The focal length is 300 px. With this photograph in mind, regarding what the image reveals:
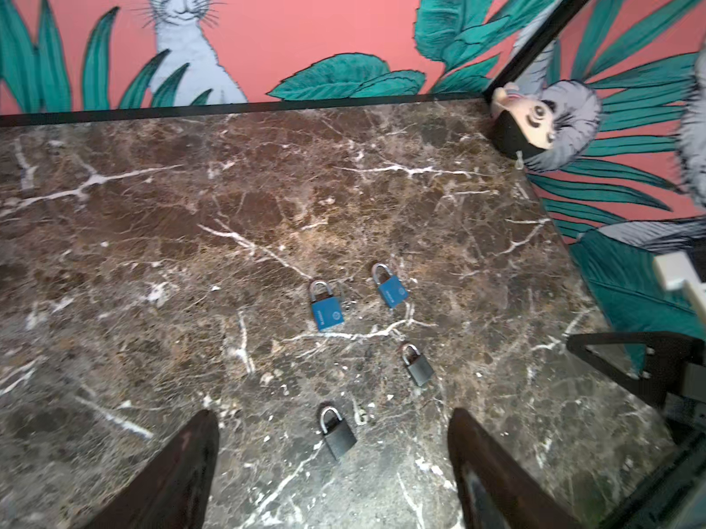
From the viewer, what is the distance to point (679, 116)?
1.650ft

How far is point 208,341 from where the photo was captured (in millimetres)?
344

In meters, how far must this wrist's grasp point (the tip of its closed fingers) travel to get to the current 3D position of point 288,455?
0.296

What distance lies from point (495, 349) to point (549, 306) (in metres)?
0.153

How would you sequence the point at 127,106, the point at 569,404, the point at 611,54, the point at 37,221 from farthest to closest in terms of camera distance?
the point at 611,54
the point at 569,404
the point at 127,106
the point at 37,221

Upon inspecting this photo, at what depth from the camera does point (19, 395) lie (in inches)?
10.65

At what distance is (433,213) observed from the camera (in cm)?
53.1

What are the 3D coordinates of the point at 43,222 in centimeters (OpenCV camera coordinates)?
(-36.0, -4.6, 31.9)

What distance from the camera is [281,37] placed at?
16.69 inches

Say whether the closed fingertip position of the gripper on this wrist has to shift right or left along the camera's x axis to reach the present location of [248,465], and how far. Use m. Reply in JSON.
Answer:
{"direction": "left", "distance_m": 0.107}

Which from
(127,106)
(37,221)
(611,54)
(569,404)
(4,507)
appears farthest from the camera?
(611,54)

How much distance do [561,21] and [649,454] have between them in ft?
2.389

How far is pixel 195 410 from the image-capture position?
319 mm

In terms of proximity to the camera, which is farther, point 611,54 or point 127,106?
point 611,54

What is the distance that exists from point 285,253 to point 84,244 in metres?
0.235

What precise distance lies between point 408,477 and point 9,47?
0.660m

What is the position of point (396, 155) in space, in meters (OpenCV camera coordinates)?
(0.076, -0.187, 0.543)

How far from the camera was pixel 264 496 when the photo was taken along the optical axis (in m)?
0.319

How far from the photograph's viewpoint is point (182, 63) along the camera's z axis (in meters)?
0.396

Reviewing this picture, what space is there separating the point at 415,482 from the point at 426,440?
46mm

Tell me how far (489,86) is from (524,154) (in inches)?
8.45

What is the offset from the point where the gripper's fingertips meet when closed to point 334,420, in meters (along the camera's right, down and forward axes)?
(-0.017, 0.129, 0.272)

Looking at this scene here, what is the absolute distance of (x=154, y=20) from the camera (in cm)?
33.9

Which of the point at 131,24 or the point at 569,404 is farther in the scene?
the point at 569,404

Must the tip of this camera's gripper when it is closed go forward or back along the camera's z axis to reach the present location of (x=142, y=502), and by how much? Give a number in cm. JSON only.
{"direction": "back", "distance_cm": 3.7}

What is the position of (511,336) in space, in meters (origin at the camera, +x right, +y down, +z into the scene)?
(0.255, 0.107, 0.504)

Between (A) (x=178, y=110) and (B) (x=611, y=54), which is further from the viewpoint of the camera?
(B) (x=611, y=54)
